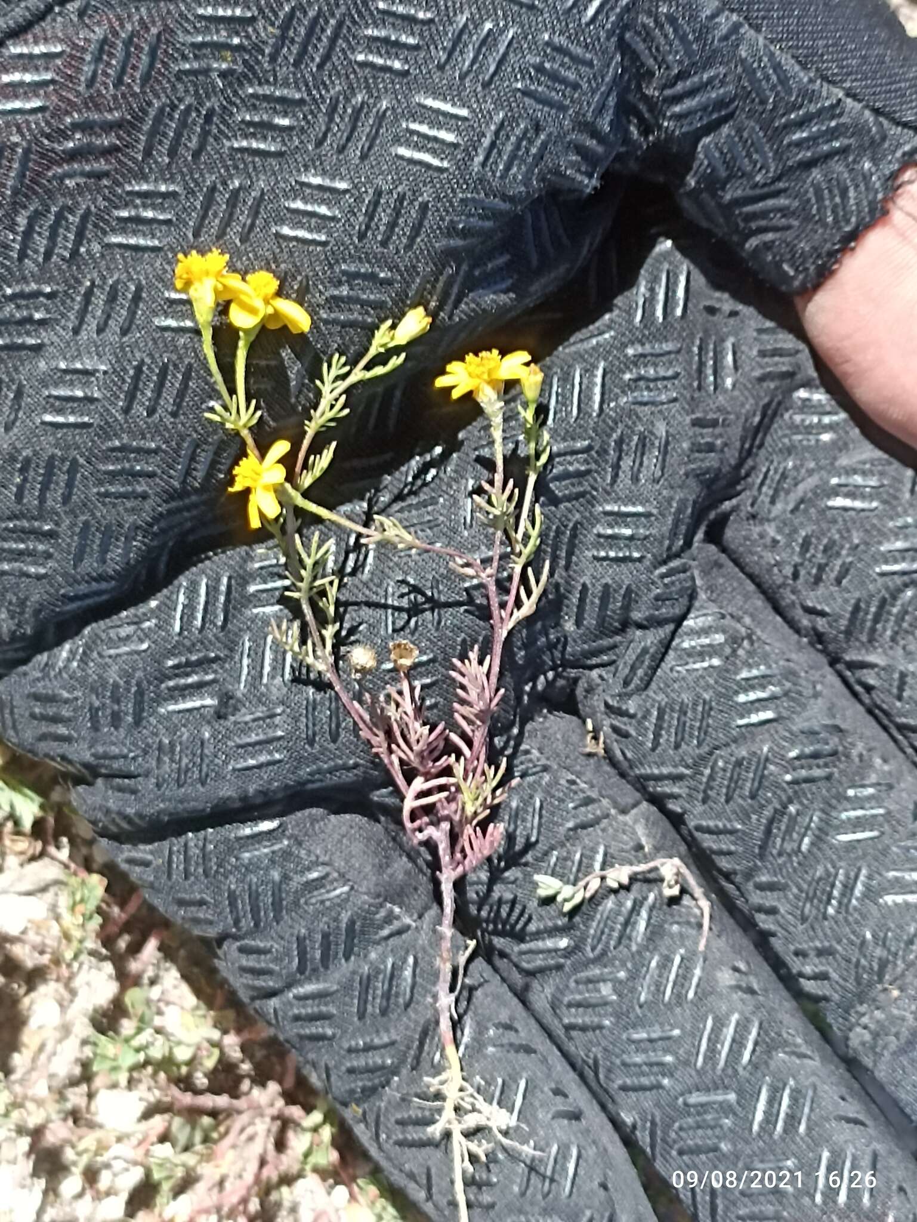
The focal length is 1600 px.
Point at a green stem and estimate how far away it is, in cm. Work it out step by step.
Pixel: (330, 400)
Endpoints: (292, 481), (374, 338)
Span in pixels = √((374 − 292)² + (481 − 338)²) = 165 px
True span ≈ 2.2 cm
Depth = focal length × true span / span in pixels = 1600 × 2.2 / 165 = 21.3 cm
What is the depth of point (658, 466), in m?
0.236
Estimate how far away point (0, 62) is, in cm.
19.9
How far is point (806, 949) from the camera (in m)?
0.243
